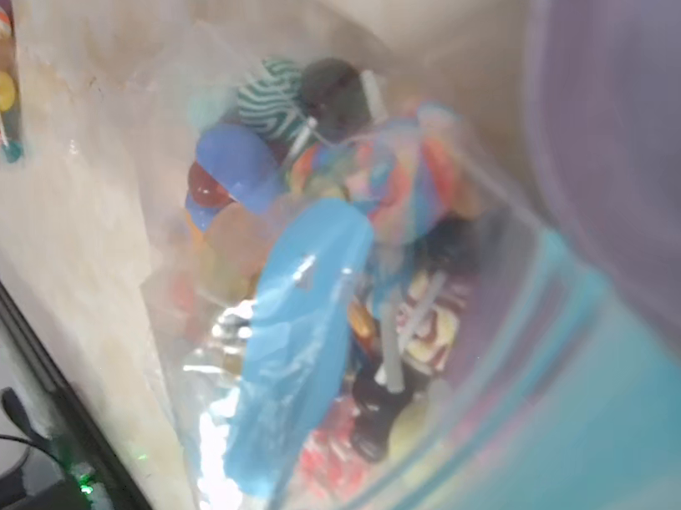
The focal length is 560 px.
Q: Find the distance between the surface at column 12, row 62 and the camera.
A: 318mm.
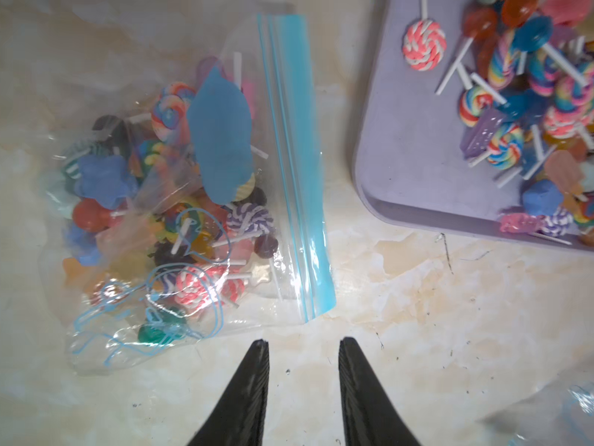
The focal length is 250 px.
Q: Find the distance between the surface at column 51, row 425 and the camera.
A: 171mm.
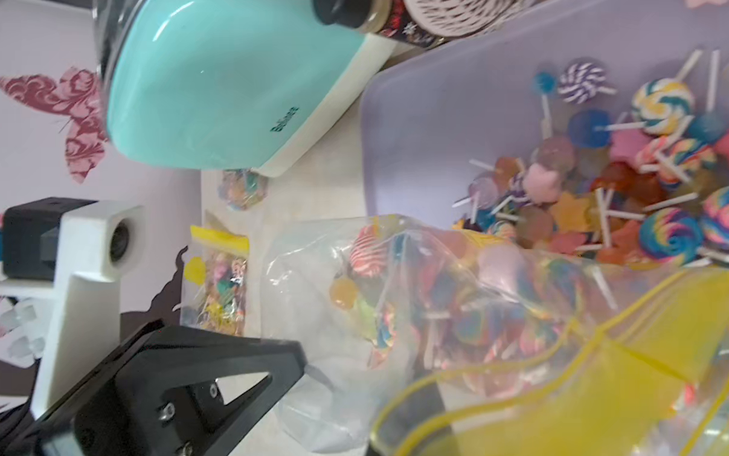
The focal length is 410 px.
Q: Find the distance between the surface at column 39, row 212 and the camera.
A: 206mm.
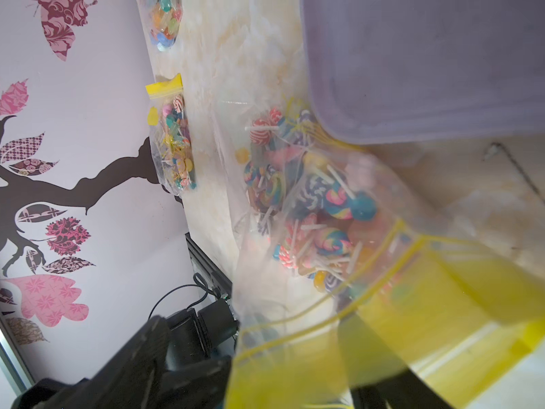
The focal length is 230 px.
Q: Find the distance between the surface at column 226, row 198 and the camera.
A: 349mm.
